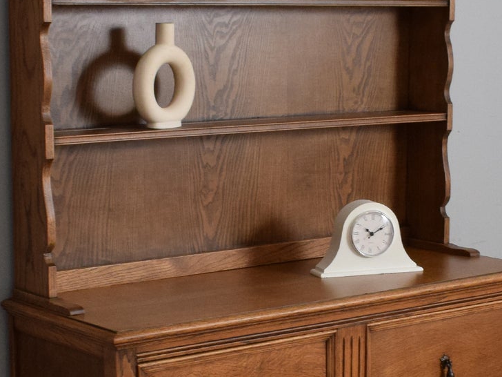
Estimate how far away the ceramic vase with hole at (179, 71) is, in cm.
269.7
